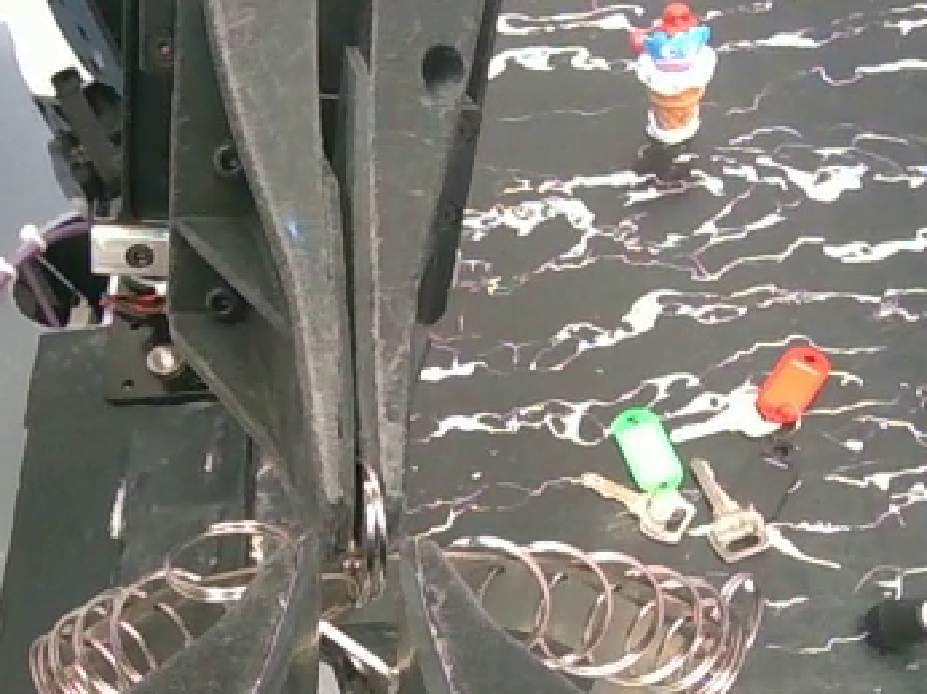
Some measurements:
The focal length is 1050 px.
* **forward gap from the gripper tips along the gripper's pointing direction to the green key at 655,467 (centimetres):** 22
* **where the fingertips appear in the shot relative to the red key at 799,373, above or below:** below
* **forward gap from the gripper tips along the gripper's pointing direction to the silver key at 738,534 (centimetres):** 18
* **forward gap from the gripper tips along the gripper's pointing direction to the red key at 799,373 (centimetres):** 27
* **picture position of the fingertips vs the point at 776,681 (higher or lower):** higher
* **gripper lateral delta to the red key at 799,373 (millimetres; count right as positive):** 211
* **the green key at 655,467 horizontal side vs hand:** right
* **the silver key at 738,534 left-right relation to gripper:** right
